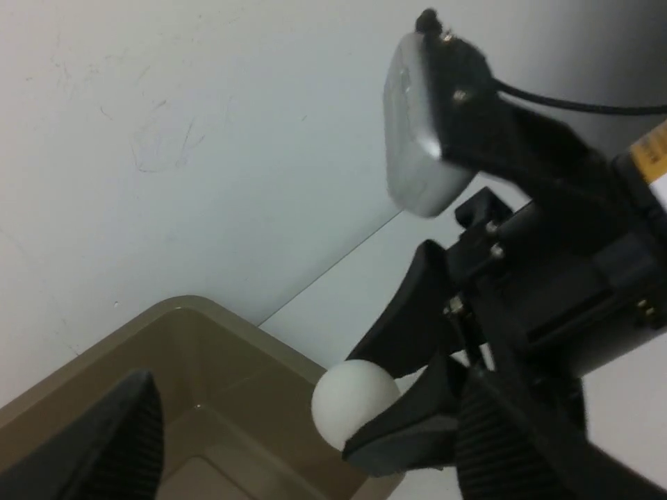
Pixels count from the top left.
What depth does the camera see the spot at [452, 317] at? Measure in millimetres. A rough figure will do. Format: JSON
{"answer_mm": 252}

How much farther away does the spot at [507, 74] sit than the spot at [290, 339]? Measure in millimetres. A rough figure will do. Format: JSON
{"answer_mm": 198}

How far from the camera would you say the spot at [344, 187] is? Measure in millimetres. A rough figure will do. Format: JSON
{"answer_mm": 600}

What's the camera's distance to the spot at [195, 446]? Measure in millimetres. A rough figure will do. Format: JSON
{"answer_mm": 486}

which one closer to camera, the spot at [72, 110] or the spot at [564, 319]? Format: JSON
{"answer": "spot at [564, 319]"}

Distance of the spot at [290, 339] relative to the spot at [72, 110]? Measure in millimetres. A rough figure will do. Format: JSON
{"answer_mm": 282}

